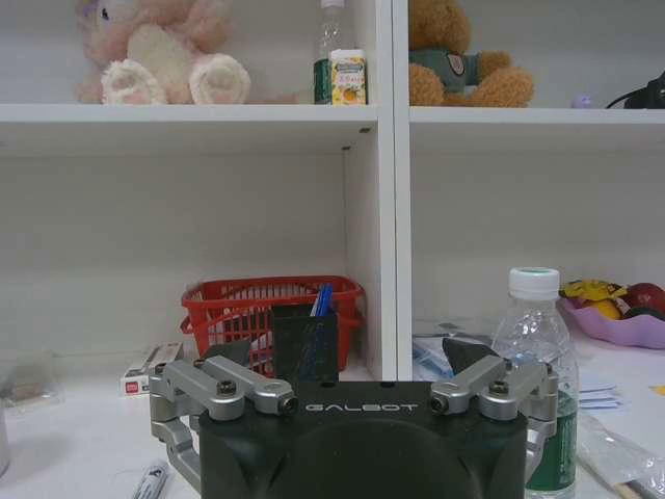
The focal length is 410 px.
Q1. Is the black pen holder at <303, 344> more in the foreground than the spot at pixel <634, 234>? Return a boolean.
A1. True

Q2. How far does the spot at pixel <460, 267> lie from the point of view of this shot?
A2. 75.5 centimetres

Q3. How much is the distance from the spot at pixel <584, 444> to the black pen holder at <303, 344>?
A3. 27.6 centimetres

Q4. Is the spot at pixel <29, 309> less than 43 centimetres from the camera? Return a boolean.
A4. False

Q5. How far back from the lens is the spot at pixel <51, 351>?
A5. 66.7 centimetres

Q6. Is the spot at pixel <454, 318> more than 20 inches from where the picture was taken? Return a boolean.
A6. True

